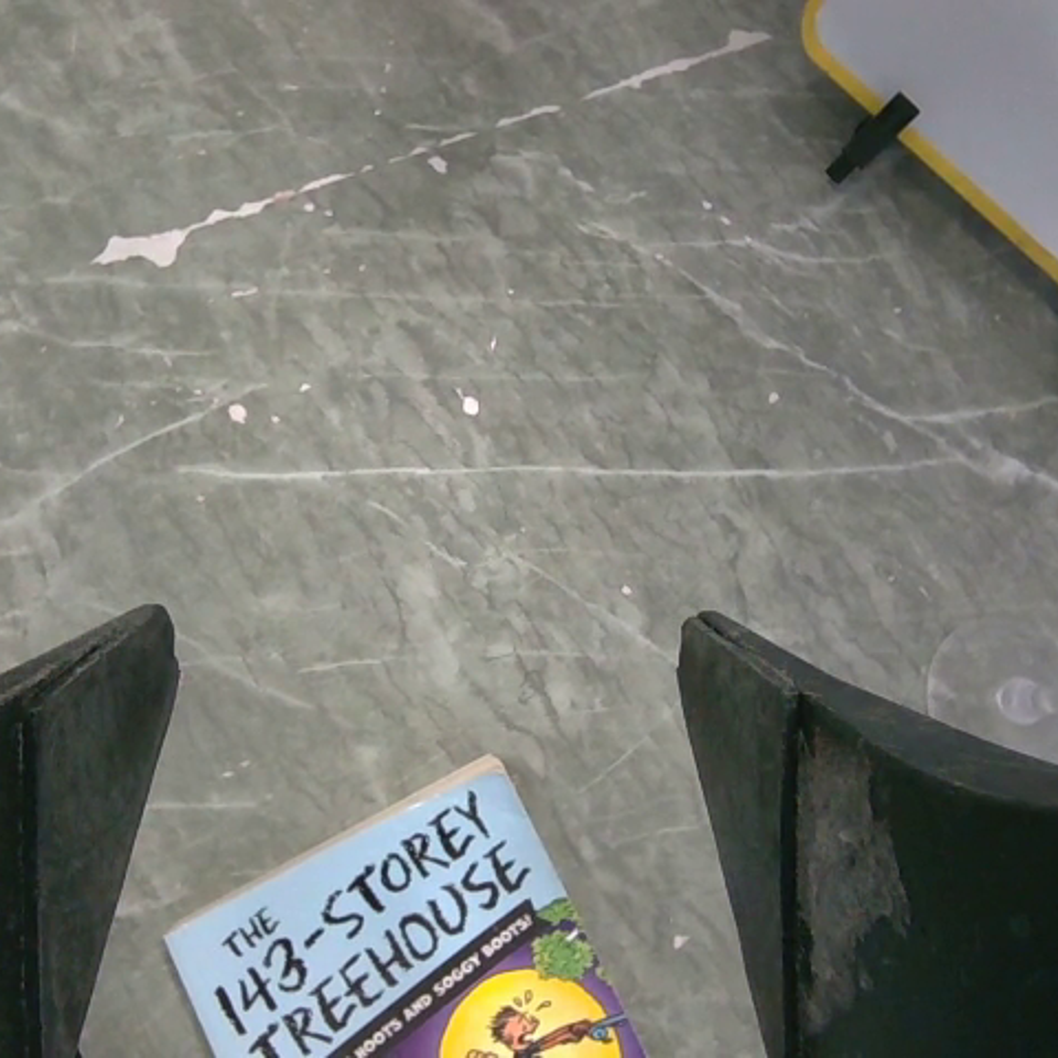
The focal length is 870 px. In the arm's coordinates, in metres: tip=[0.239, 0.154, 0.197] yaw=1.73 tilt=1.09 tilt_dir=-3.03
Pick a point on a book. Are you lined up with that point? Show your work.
Book: at (426, 935)
Spot straight below the gripper: (410, 667)
Error right in the picture ≈ 0.006 m
Error up in the picture ≈ -0.092 m
Picture right, in the arm's axes = (cos(yaw), sin(yaw)) = (cos(1.73), sin(1.73)) = (-0.159, 0.987)
Picture up, in the arm's axes = (-sin(yaw), cos(yaw)) = (-0.987, -0.159)
Move = error right * picture right + error up * picture up = 0.006 * (-0.159, 0.987) + (-0.092) * (-0.987, -0.159) = (0.090, 0.021) m
New position = tip + move = (0.239, 0.154) + (0.090, 0.021) = (0.329, 0.175) m
Length of the move = sqrt(0.090^2 + 0.021^2) = 0.092 m
Lined up (within 0.02 m)? 0.092 >= 0.02, so no
